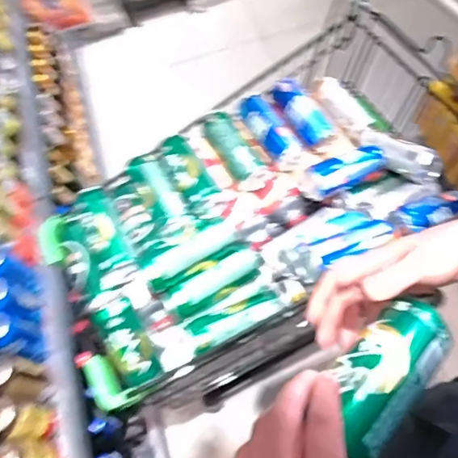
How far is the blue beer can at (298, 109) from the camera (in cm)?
94.4
